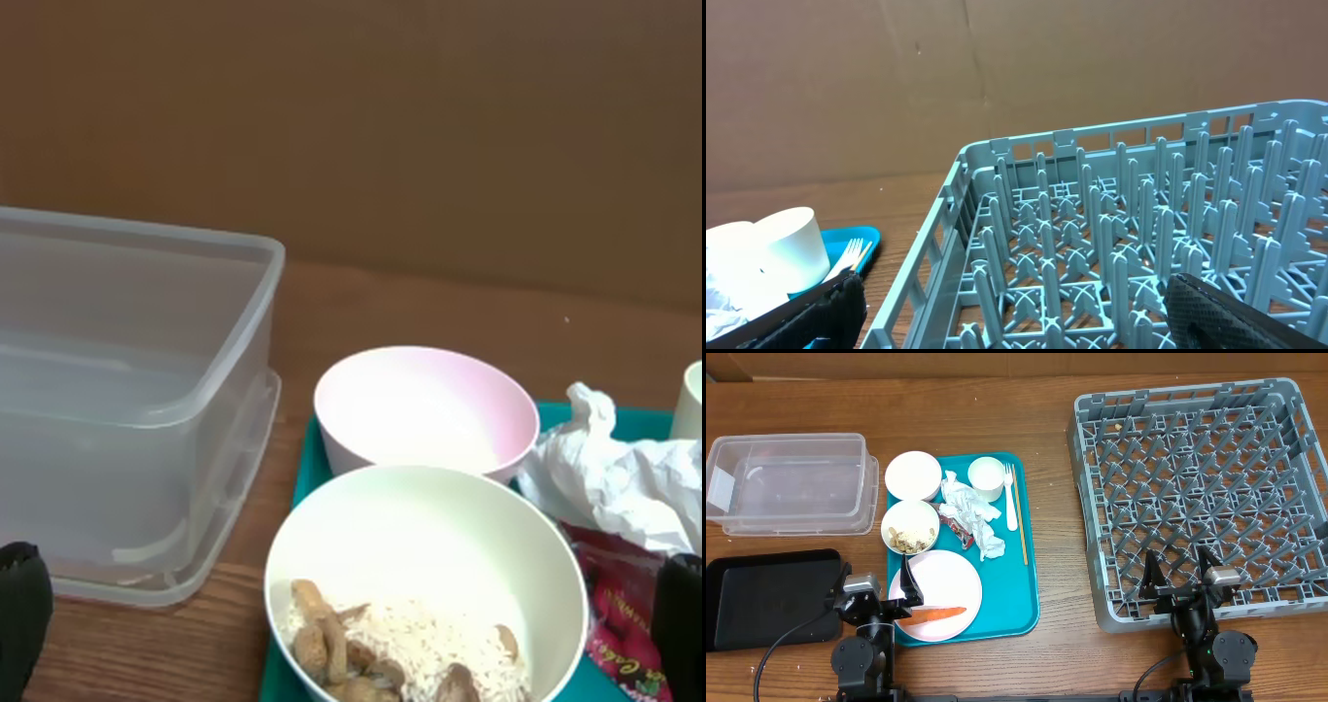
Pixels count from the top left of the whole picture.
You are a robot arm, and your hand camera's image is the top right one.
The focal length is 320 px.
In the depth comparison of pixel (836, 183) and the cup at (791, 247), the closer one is the cup at (791, 247).
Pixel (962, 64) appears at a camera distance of 56.3 centimetres.
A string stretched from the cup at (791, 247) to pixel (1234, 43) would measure 67.5 centimetres.
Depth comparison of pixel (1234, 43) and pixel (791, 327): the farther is pixel (1234, 43).
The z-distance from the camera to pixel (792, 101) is 63.8 centimetres.
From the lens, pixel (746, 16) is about 57.1 centimetres away.
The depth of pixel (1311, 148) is 39.7 centimetres.
